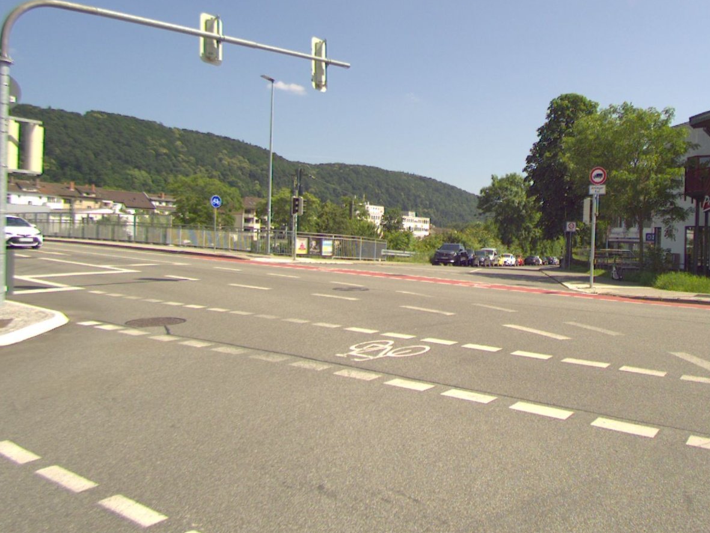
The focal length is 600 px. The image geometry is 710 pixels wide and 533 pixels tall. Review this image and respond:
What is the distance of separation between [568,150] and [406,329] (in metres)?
21.5

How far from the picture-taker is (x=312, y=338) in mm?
8399

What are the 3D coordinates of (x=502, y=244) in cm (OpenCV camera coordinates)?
(1773, -254, 6997)

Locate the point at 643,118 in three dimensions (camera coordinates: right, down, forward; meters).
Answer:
(11.72, -5.77, 22.88)

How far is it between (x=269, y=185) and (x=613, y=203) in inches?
696

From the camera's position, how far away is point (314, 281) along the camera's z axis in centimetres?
1730

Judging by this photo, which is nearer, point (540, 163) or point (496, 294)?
point (496, 294)

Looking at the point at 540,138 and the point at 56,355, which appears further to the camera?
the point at 540,138

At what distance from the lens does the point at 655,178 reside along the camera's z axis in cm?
2250

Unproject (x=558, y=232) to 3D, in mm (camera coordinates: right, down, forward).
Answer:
(14533, -2329, 41199)

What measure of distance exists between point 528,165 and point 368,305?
114ft

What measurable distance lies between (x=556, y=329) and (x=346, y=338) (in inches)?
135

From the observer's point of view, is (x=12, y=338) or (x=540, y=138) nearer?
(x=12, y=338)

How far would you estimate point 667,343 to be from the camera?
26.2 feet

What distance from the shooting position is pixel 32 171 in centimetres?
1108

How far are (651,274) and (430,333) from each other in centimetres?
1585

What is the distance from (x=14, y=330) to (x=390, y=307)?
612 centimetres

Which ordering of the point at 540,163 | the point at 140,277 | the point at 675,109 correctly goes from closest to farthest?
the point at 140,277
the point at 675,109
the point at 540,163

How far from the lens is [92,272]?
18.3m

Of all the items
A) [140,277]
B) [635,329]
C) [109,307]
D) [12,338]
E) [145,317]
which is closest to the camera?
[12,338]

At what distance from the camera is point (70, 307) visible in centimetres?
1174

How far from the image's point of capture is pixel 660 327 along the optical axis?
955 cm

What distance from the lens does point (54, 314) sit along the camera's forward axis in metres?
10.1
